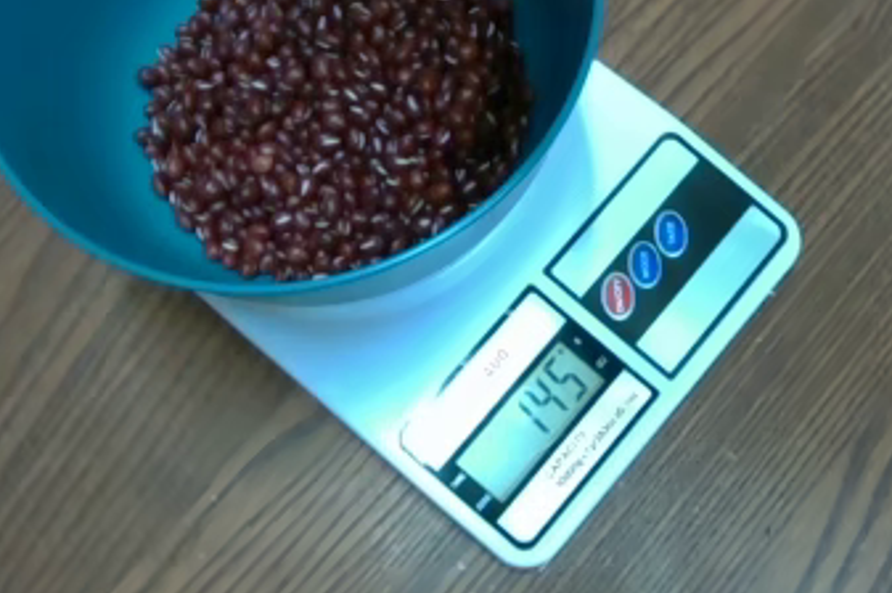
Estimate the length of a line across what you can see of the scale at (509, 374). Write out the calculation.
Physical size ~ 15.2 cm
Edge pixels: (367, 441), (656, 104)
Apparent size = sqrt((656 - 367)**2 + (441 - 104)**2) = 444 px
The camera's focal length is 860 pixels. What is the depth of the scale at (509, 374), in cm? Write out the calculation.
Distance = focal length * physical size / apparent size = 860 * 15.2 / 444 = 29.4 cm
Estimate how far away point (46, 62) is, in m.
0.24
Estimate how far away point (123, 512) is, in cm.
29.1
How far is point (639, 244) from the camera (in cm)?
28.9
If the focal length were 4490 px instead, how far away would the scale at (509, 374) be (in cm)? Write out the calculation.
Distance = focal length * physical size / apparent size = 4490 * 15.2 / 444 = 153.7 cm
